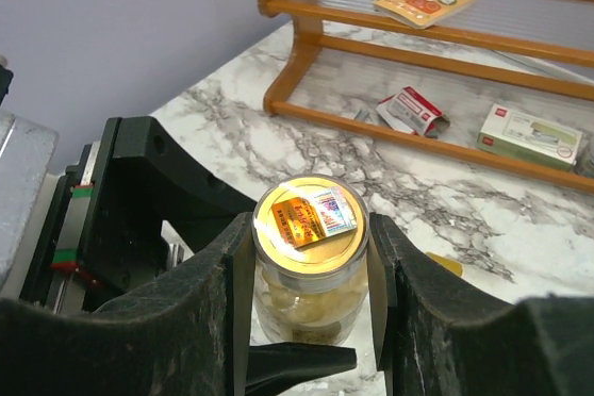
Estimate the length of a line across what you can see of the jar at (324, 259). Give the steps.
Real span ≈ 3.5 cm
Edges: (258, 259), (365, 259)
Span in pixels = 365 − 258 = 107 px
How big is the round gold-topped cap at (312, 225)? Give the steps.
Real span ≈ 3.7 cm
Edges: (253, 225), (365, 225)
Span in pixels = 365 − 253 = 112 px
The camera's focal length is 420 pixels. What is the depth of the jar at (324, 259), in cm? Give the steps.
Distance = focal length × real span ÷ span in pixels = 420 × 3.5 ÷ 107 = 13.7 cm
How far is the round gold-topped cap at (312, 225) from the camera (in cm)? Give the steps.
Distance = focal length × real span ÷ span in pixels = 420 × 3.7 ÷ 112 = 13.9 cm
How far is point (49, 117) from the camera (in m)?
0.575
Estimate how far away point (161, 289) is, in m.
0.083
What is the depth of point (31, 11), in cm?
50.0
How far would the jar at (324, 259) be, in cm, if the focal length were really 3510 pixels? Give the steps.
Distance = focal length × real span ÷ span in pixels = 3510 × 3.5 ÷ 107 = 114.8 cm
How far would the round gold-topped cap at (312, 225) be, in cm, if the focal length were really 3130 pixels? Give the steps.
Distance = focal length × real span ÷ span in pixels = 3130 × 3.7 ÷ 112 = 103.4 cm
